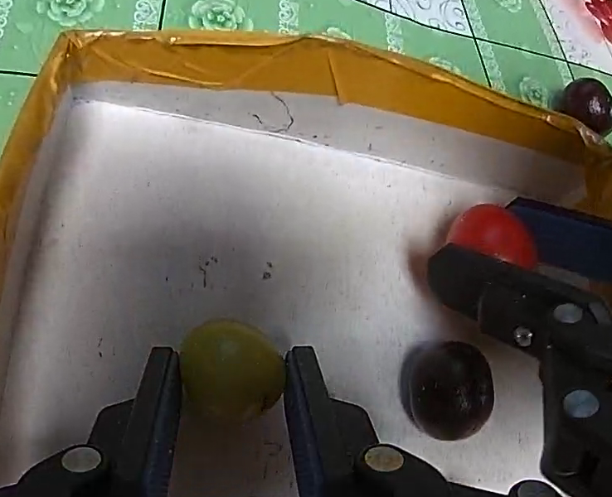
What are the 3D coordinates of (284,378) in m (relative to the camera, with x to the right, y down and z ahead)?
(-0.005, 0.031, 0.121)

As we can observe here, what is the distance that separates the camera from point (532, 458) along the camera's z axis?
153mm

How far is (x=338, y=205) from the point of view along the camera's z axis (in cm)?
15.8

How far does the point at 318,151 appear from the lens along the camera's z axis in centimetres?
16.0

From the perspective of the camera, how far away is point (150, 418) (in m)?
0.087

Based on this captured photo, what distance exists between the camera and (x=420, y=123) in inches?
5.89

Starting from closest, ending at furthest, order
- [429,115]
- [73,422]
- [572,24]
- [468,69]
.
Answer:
[73,422]
[429,115]
[468,69]
[572,24]

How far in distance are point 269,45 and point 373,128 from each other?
0.046 metres

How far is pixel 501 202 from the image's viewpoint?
0.180m

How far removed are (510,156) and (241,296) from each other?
0.100 m

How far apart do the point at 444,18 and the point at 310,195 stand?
12.4 centimetres

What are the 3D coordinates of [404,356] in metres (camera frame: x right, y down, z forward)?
(0.030, 0.032, 0.150)

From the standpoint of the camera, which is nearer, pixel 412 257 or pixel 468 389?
pixel 468 389

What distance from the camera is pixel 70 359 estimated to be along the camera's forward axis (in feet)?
0.392

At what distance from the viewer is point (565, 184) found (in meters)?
0.173

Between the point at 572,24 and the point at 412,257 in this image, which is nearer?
the point at 412,257

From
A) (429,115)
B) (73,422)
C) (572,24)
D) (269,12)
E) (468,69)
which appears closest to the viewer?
(73,422)

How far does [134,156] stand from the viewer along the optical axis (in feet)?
0.462

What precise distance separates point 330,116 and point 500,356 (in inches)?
3.77

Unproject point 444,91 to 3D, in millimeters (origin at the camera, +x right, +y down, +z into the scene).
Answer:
(39, -43, 135)

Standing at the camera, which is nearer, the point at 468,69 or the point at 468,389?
the point at 468,389

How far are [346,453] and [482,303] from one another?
0.196 ft
